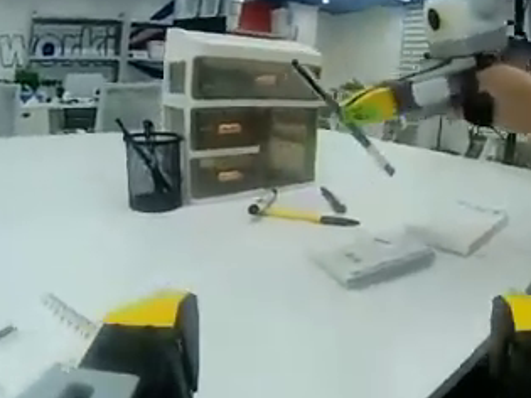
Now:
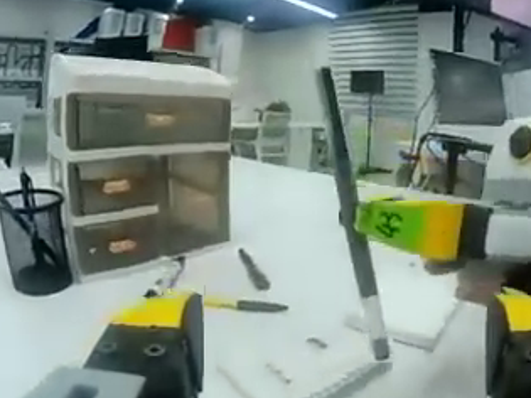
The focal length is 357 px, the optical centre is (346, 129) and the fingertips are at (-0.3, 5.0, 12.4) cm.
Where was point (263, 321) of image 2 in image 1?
[340, 230]
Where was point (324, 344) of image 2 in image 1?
[387, 242]
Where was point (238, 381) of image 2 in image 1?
[320, 262]
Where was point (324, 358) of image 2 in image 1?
[387, 249]
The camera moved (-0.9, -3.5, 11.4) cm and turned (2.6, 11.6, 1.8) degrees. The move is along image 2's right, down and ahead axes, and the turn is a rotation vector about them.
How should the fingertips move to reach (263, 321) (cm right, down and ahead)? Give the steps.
Same point in image 1: (340, 230)
Lens distortion: too large to triangulate
Estimated depth ≈ 29.2 cm
Right of the camera ≈ -7.7 cm
Down from the camera ≈ 17.9 cm
Offset = (right, down, depth) - fingertips = (-7.7, 17.9, 29.2) - (-0.3, 5.0, 12.4) = (-7.4, 12.9, 16.8) cm
Between the fingers? no
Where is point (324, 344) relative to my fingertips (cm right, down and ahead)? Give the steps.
Same point in image 1: (387, 242)
Lens distortion: too large to triangulate
Estimated depth ≈ 24.7 cm
Right of the camera ≈ -1.7 cm
Down from the camera ≈ 17.2 cm
Offset = (right, down, depth) - fingertips = (-1.7, 17.2, 24.7) - (-0.3, 5.0, 12.4) = (-1.4, 12.2, 12.3) cm
Between the fingers? no
